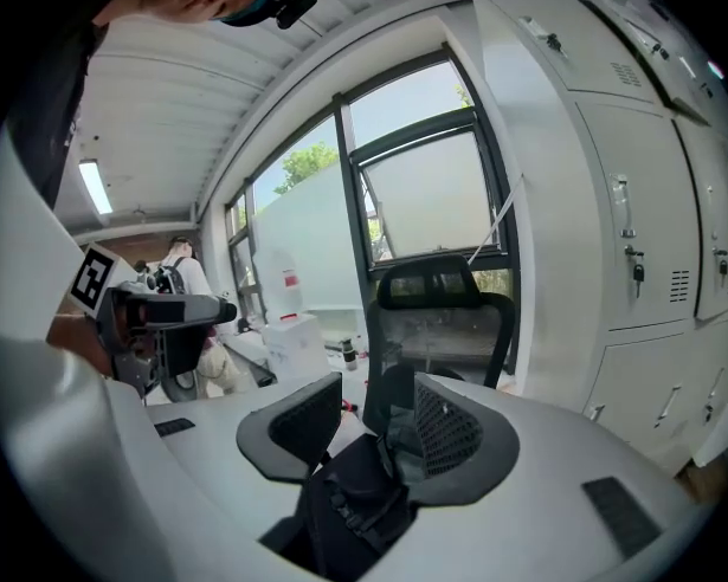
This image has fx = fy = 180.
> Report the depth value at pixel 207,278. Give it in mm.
2709
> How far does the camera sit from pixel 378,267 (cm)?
116.3
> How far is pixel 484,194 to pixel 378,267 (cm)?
83.0
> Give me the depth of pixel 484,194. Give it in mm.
882
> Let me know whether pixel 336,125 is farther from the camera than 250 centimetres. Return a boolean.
false
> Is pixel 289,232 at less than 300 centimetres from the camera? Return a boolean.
true
